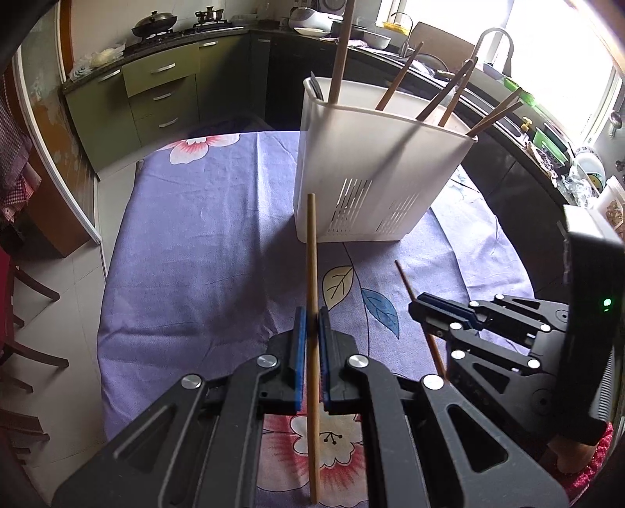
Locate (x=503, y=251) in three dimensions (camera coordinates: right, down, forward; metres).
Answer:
(0.325, -0.008, 0.310)

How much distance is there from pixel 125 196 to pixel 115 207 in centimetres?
9.5

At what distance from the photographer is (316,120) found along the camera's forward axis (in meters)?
0.137

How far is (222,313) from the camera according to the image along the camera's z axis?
20.8 centimetres

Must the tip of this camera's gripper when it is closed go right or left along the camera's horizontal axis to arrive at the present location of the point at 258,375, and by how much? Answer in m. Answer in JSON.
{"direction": "left", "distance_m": 0.017}

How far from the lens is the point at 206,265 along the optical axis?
230 millimetres

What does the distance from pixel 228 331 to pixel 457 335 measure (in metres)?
0.183

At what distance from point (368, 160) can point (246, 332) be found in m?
0.175

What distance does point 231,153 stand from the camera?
0.328 m

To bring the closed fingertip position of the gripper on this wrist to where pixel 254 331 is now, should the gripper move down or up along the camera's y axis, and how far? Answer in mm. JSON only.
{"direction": "down", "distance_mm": 33}

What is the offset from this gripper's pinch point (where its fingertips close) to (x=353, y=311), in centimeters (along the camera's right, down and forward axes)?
(4.2, 1.9, 9.7)

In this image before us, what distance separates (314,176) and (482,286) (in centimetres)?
26.7

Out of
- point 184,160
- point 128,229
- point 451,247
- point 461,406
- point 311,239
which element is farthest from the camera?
point 184,160

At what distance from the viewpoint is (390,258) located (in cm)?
26.7

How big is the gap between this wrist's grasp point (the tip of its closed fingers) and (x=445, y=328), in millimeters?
97

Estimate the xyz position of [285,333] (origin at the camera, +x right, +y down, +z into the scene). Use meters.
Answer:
(-0.011, 0.034, 0.101)

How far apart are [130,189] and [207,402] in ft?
5.385

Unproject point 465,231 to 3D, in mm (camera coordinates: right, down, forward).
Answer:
(238, -38, 315)

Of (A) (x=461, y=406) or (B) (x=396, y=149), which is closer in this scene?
(A) (x=461, y=406)

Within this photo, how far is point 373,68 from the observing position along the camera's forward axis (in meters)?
0.710

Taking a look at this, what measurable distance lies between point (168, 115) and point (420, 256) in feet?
5.705

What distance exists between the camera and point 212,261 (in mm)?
233

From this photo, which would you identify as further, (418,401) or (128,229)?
(128,229)

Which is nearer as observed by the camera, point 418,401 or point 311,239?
point 418,401

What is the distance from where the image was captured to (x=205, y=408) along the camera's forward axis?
6.1cm

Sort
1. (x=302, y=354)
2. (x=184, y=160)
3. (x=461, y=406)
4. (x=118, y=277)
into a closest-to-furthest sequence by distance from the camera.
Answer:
(x=461, y=406), (x=302, y=354), (x=118, y=277), (x=184, y=160)

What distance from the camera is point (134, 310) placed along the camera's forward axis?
0.191 meters
